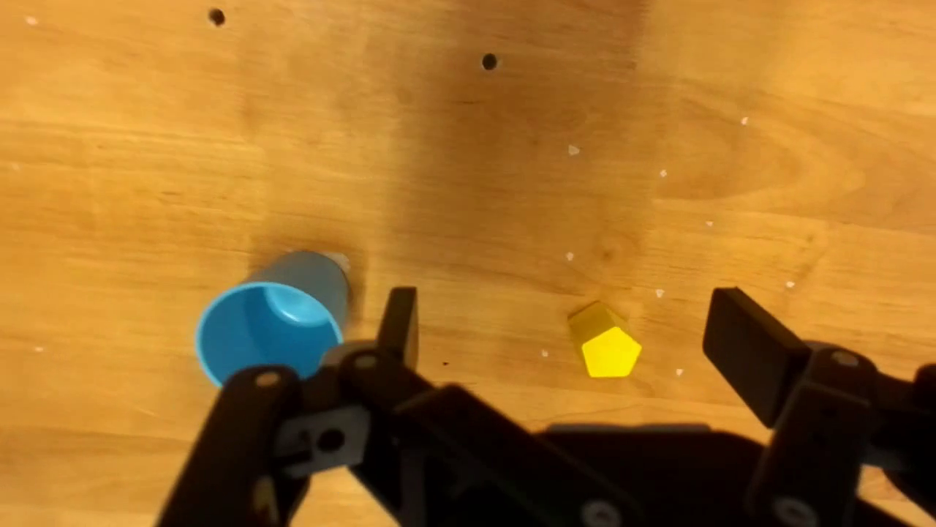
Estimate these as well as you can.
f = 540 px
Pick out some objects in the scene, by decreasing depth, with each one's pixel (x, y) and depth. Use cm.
1. blue plastic cup: [289, 312], 37.2 cm
2. yellow pentagonal block: [607, 350], 35.5 cm

